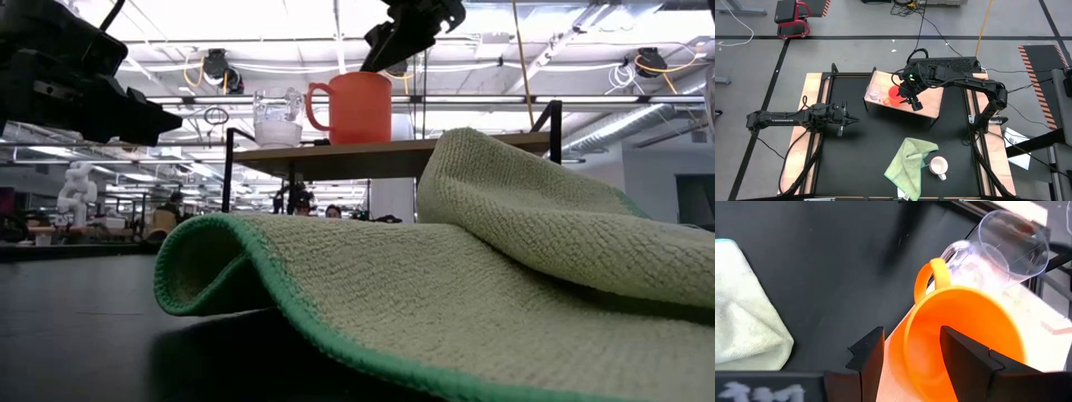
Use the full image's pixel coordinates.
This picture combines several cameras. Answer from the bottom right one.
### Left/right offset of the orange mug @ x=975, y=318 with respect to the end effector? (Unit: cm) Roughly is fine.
That's 6 cm right.

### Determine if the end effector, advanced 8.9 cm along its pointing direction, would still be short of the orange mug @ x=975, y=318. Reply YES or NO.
NO

